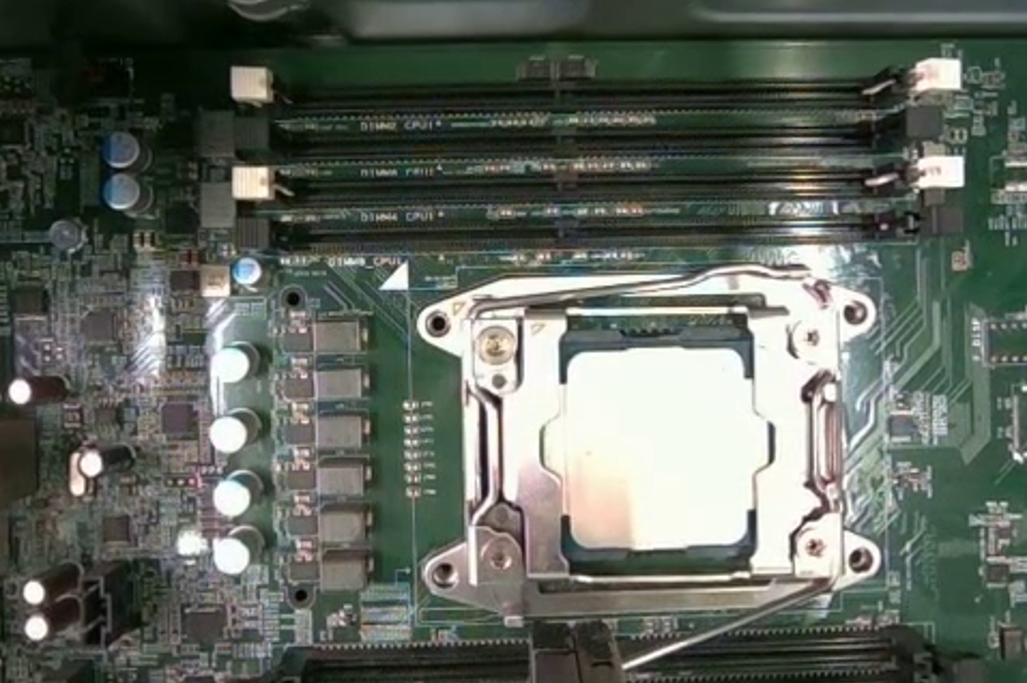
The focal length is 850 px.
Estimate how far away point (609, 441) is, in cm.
18.3
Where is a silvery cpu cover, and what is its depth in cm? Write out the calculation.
Position in the image: (505, 430)
Edge pixels: (463, 446), (844, 442)
Span in pixels = √((844 - 463)² + (446 - 442)²) = 381 px
Actual span ≈ 8.4 cm
Distance = focal length × actual span / span in pixels = 850 × 8.4 / 381 = 18.7 cm
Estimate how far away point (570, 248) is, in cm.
19.0
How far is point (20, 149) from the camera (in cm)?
18.8
